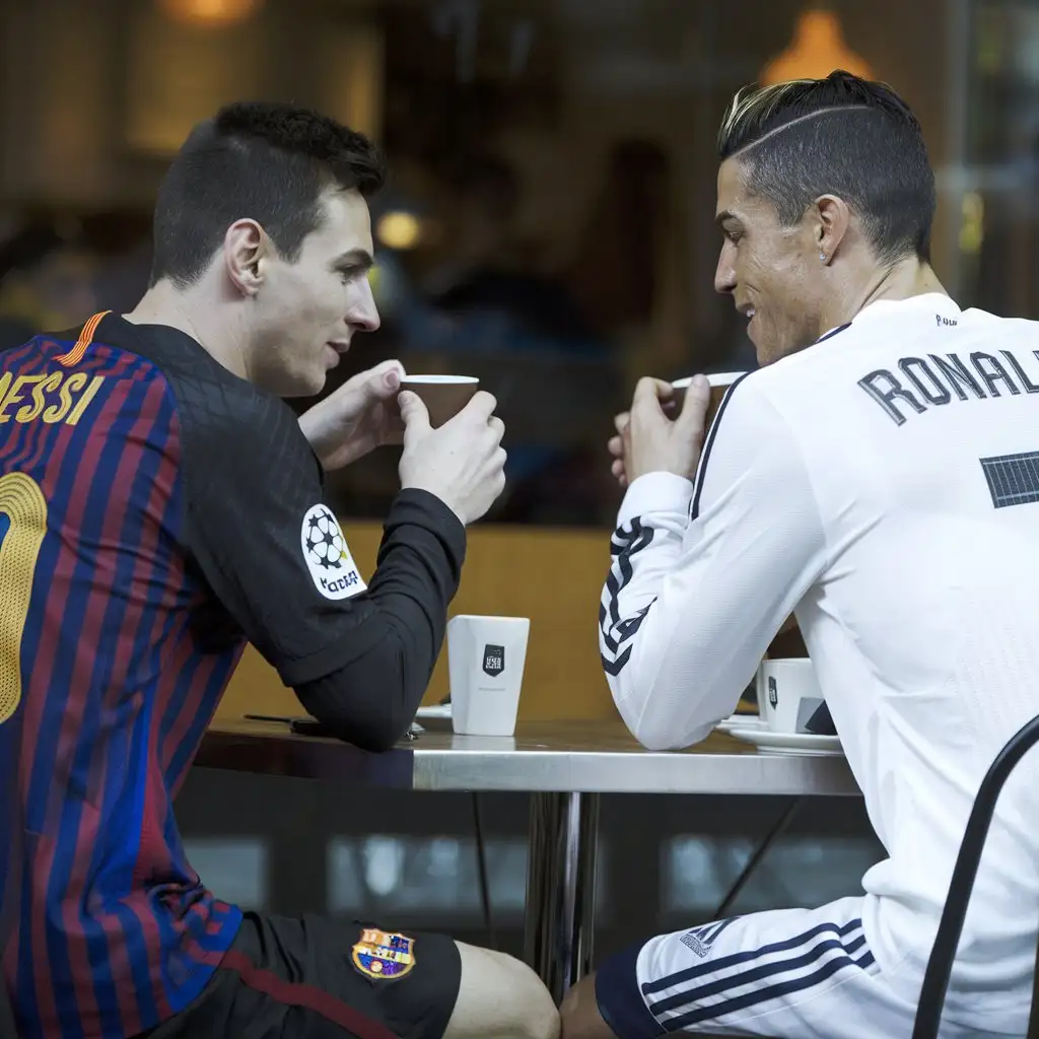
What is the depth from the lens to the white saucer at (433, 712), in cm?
314.6
